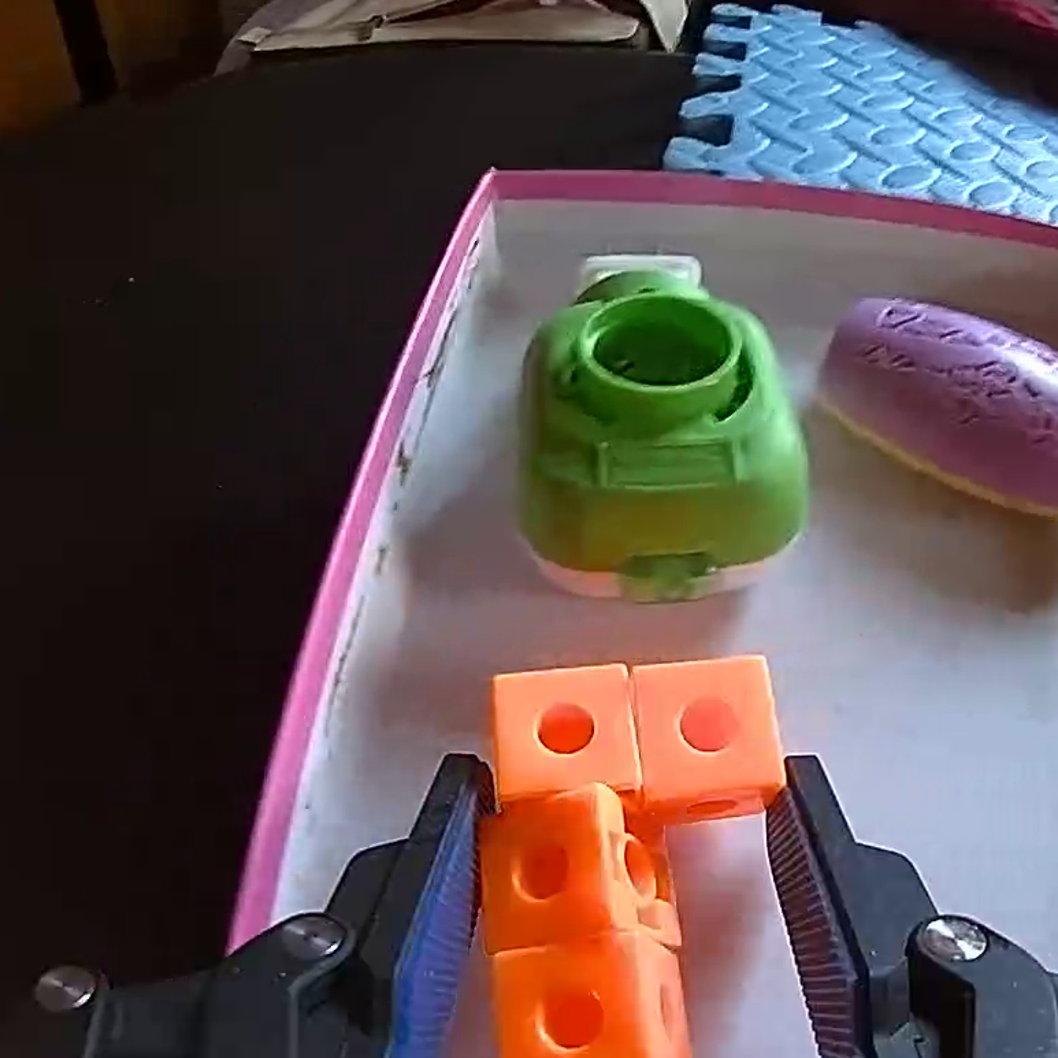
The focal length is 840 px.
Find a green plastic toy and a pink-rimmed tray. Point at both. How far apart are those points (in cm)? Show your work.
Green plastic toy: at (661, 449), depth ≈ 13.1 cm
Pink-rimmed tray: at (360, 545), depth ≈ 13.5 cm
Offset across the image ≈ 5.2 cm
Depth offset = 13.5 - 13.1 = 0.4 cm
Total distance = sqrt(offset across the image^2 + depth offset^2) = sqrt(5.2^2 + 0.4^2) = 5.2 cm
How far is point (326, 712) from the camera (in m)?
0.121
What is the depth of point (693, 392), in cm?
13.1
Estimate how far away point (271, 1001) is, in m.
0.065
